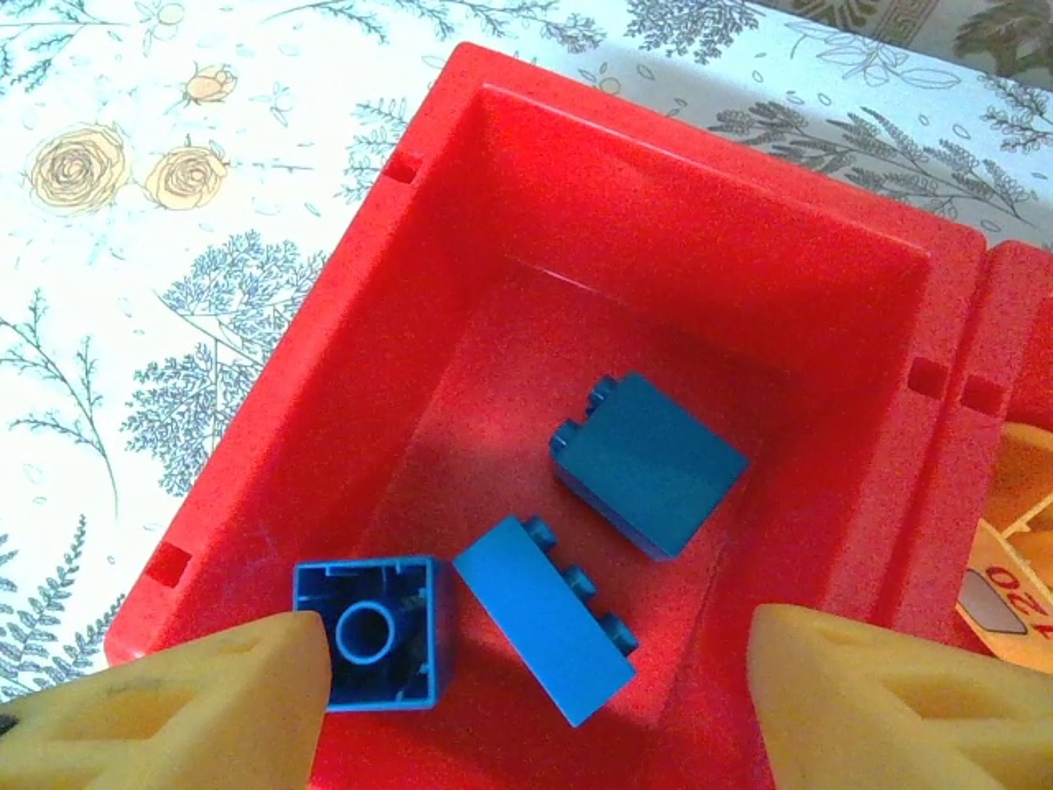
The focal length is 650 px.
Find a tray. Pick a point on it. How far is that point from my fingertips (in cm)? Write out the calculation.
Where the fingertips would meet: pixel (539, 639), depth ≈ 9.3 cm
Tray: pixel (313, 412), depth ≈ 13.1 cm
Ahead = object depth - fingertip depth = 13.1 - 9.3 = 3.8 cm
Right of the fingertips ≈ -4.6 cm
Down from the fingertips ≈ -3.2 cm
Total distance = √(ahead² + right² + down²) = √(3.8² + (-4.6)² + (-3.2)²) = 6.8 cm
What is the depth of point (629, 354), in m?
0.201
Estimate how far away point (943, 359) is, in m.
0.121
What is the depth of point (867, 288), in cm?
14.2
